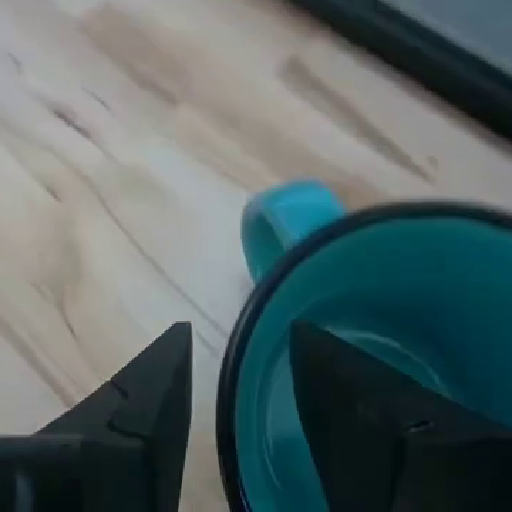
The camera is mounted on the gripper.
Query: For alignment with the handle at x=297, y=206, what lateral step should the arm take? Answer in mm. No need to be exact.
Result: 21 millimeters right
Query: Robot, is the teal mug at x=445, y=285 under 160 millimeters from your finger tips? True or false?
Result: true
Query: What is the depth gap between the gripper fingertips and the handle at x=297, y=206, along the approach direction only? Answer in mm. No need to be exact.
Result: 47 millimeters
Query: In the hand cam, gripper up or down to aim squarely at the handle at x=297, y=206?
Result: up
